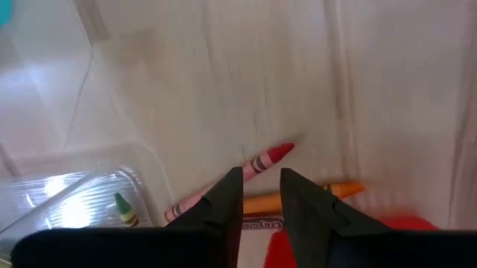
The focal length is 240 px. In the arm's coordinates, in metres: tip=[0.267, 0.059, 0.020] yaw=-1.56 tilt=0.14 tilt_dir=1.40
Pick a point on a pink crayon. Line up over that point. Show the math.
Pink crayon: at (272, 155)
Going straight down, the gripper lands at: (265, 157)
Offset right in the picture ≈ 0.004 m
Offset up in the picture ≈ 0.002 m
Picture right, in the arm's axes = (cos(yaw), sin(yaw)) = (cos(-1.56), sin(-1.56)) = (0.011, -1.000)
Picture up, in the arm's axes = (-sin(yaw), cos(yaw)) = (1.000, 0.011)
Move = offset right × picture right + offset up × picture up = 0.004 × (0.011, -1.000) + 0.002 × (1.000, 0.011) = (0.002, -0.004) m
New position = tip + move = (0.267, 0.059) + (0.002, -0.004) = (0.269, 0.055) m
Length of the move = √(0.002² + (-0.004)²) = 0.004 m
Lined up to begin with (within 0.02 m)? 0.004 < 0.02, so yes
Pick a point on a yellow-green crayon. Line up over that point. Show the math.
Yellow-green crayon: at (127, 212)
Going straight down, the gripper lands at: (265, 157)
Offset right in the picture ≈ -0.087 m
Offset up in the picture ≈ -0.042 m
Picture right, in the arm's axes = (cos(yaw), sin(yaw)) = (cos(-1.56), sin(-1.56)) = (0.011, -1.000)
Picture up, in the arm's axes = (-sin(yaw), cos(yaw)) = (1.000, 0.011)
Move = offset right × picture right + offset up × picture up = -0.087 × (0.011, -1.000) + (-0.042) × (1.000, 0.011) = (-0.043, 0.087) m
New position = tip + move = (0.267, 0.059) + (-0.043, 0.087) = (0.224, 0.146) m
Length of the move = √((-0.043)² + 0.087²) = 0.097 m
Lined up to begin with (within 0.02 m)? 0.097 ≥ 0.02, so no
